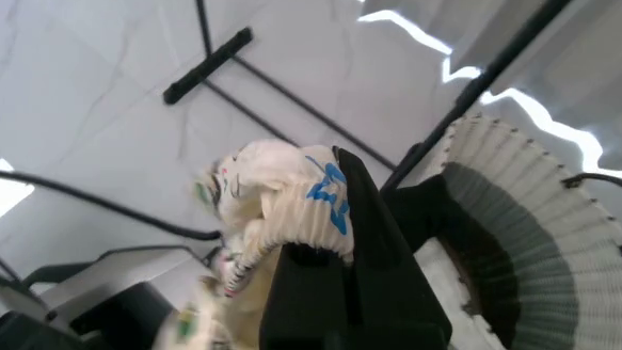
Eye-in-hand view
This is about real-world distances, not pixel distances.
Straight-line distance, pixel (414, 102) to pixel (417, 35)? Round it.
28 centimetres.

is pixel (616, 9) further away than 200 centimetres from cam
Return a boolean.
False

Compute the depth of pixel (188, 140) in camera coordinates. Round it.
104 centimetres.

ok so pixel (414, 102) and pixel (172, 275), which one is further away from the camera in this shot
Pixel (414, 102).

